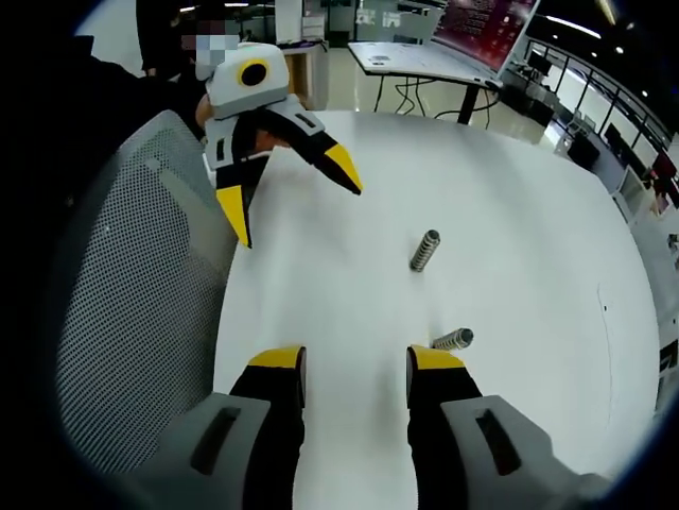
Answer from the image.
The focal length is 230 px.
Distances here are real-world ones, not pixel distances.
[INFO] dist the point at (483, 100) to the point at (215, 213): 4.15 metres
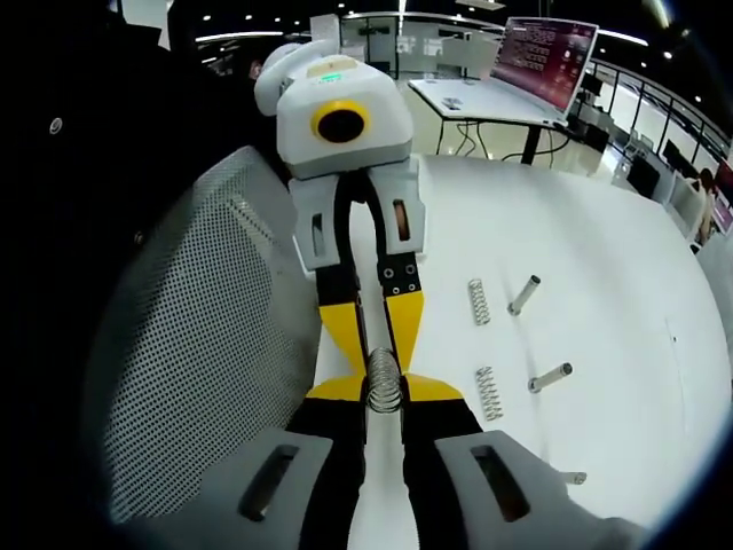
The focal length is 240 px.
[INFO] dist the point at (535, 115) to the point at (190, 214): 0.51 metres
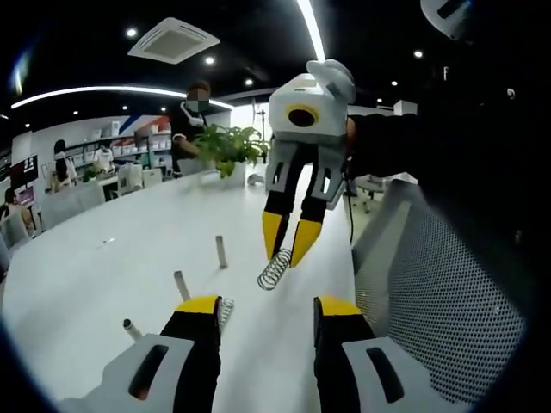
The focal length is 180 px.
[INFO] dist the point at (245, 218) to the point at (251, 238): 0.12 metres
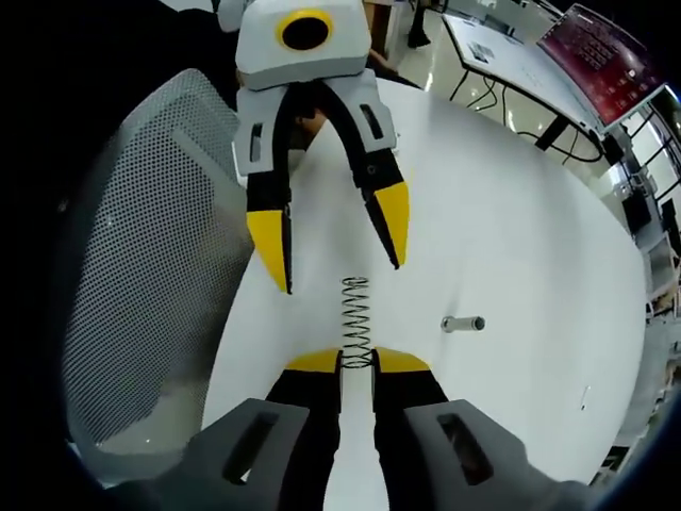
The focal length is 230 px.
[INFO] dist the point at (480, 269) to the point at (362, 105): 0.21 metres
